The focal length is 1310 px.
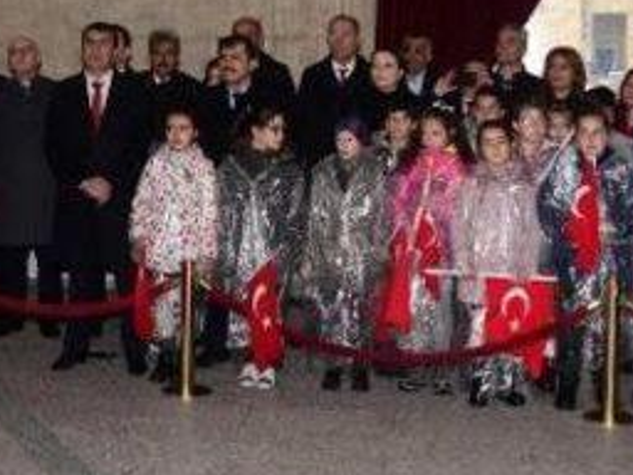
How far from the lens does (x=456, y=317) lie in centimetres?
674

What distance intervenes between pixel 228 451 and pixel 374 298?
4.71 feet

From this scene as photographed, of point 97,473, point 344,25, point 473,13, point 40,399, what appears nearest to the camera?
point 97,473

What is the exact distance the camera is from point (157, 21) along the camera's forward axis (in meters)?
9.82

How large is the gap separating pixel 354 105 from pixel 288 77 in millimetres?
726

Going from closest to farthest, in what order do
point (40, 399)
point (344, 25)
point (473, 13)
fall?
1. point (40, 399)
2. point (344, 25)
3. point (473, 13)

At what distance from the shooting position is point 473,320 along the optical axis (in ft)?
21.8

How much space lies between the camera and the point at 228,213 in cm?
685

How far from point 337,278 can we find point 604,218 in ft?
4.38

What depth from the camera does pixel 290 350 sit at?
7594 millimetres

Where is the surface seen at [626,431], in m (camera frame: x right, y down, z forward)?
(1.39, 0.87, 6.14)

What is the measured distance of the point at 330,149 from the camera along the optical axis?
7.72 m

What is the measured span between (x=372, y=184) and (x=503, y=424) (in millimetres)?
1326

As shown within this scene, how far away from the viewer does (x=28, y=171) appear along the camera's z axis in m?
7.93

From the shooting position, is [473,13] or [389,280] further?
[473,13]

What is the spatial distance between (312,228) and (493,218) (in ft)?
3.03

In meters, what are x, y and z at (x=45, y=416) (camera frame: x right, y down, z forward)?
(-1.28, 0.85, 6.17)

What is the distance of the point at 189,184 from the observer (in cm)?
667

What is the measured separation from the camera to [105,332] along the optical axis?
324 inches

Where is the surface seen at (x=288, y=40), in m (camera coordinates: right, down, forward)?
(-0.21, -1.44, 9.61)

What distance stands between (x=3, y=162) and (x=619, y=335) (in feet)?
12.6

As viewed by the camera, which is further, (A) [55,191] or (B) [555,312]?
(A) [55,191]

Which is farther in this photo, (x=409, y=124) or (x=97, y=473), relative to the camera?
(x=409, y=124)
